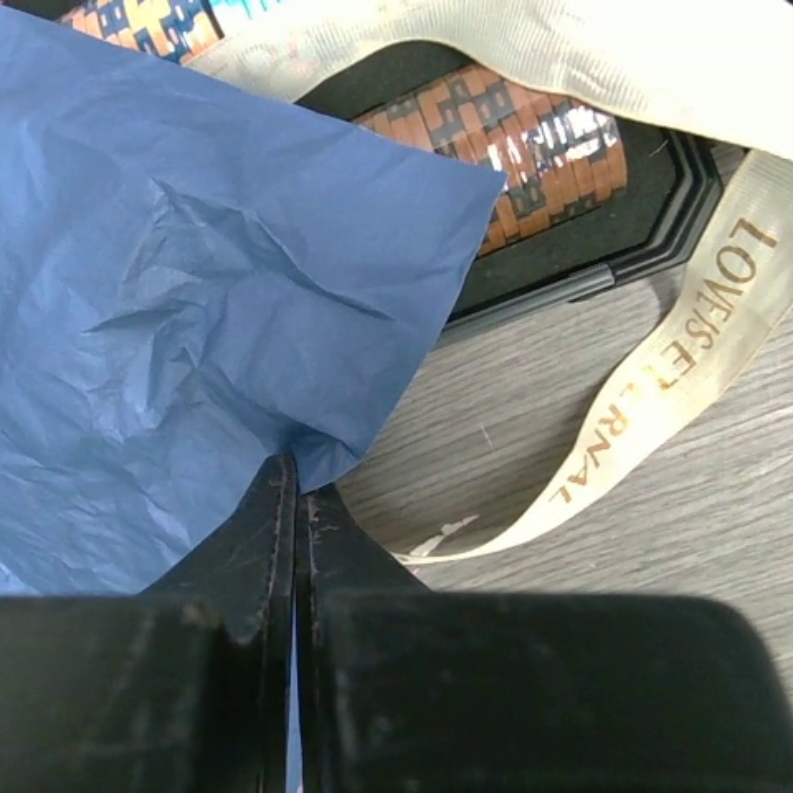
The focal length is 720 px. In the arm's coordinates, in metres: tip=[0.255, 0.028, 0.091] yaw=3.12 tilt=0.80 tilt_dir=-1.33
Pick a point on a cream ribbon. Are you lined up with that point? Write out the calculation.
Cream ribbon: at (699, 66)
Where the gripper would land if lowered straight down: (365, 424)
Error right in the image ≈ 0.072 m
Error up in the image ≈ 0.078 m
Image right, in the arm's axes = (cos(yaw), sin(yaw)) = (cos(3.12), sin(3.12)) = (-1.000, 0.022)
Image up, in the arm's axes = (-sin(yaw), cos(yaw)) = (-0.022, -1.000)
Move = error right × image right + error up × image up = 0.072 × (-1.000, 0.022) + 0.078 × (-0.022, -1.000) = (-0.074, -0.076) m
Target = tip + move = (0.255, 0.028) + (-0.074, -0.076) = (0.181, -0.048) m
Distance to move = √((-0.074)² + (-0.076)²) = 0.106 m
Lined up (within 0.02 m)? 0.106 ≥ 0.02, so no
